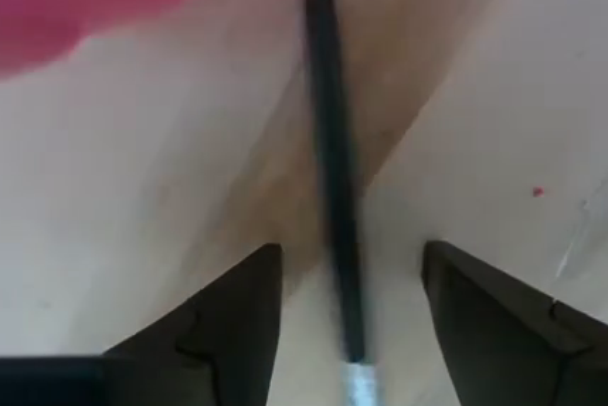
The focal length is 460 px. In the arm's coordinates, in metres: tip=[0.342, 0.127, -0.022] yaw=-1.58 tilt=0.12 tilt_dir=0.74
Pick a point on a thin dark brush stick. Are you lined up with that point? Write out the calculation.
Thin dark brush stick: pixel (333, 168)
Spot straight below the gripper: (363, 265)
Offset right in the image ≈ -0.006 m
Offset up in the image ≈ 0.025 m
Image right, in the arm's axes = (cos(yaw), sin(yaw)) = (cos(-1.58), sin(-1.58)) = (-0.009, -1.000)
Image up, in the arm's axes = (-sin(yaw), cos(yaw)) = (1.000, -0.009)
Move = offset right · image right + offset up · image up = -0.006 · (-0.009, -1.000) + 0.025 · (1.000, -0.009) = (0.025, 0.006) m
Target = tip + move = (0.342, 0.127) + (0.025, 0.006) = (0.367, 0.133) m
Length of the move = √(0.025² + 0.006²) = 0.026 m
Lined up (within 0.02 m)? 0.026 ≥ 0.02, so no
